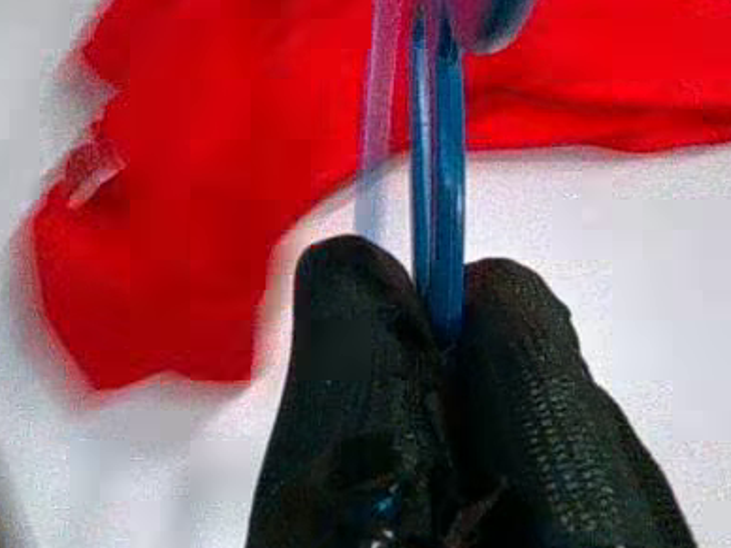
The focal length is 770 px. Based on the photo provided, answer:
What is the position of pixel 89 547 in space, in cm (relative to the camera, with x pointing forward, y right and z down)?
(21.3, -7.5, 7.4)

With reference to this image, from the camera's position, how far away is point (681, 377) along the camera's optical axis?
0.955ft

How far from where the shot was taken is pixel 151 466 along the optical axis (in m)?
0.229

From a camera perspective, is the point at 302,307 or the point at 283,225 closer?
the point at 302,307

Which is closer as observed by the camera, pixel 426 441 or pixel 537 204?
pixel 426 441

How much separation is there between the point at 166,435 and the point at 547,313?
0.592 ft

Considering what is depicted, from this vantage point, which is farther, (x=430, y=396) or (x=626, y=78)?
(x=626, y=78)

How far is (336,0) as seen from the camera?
1.082 feet

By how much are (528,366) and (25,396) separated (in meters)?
0.204

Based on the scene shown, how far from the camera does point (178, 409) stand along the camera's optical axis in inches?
9.47

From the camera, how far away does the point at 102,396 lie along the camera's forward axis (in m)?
0.238

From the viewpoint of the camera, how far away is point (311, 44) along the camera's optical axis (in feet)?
1.010

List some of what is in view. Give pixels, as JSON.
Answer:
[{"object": "blue wire", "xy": [430, 119]}]

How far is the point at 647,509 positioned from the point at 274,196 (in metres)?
0.223

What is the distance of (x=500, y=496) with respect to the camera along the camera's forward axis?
2.49 inches

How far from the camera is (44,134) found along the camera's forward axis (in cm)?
30.2

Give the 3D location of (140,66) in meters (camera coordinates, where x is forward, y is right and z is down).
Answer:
(0.282, -0.084, -0.077)

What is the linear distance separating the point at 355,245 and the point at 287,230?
196 mm
